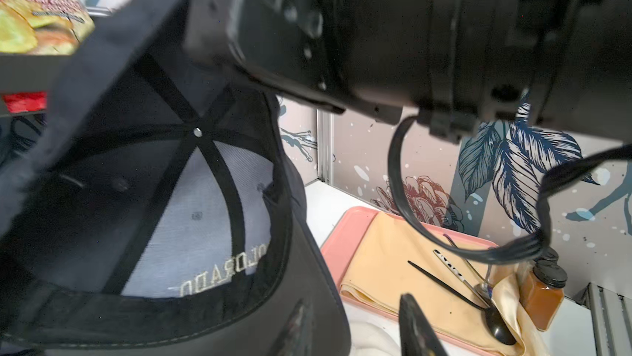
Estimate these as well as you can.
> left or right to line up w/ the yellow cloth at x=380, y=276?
Right
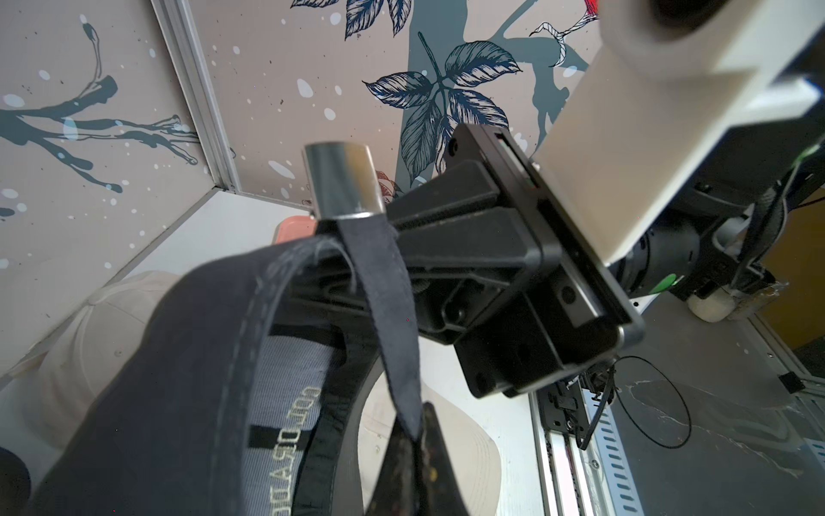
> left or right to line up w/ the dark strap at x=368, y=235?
Left
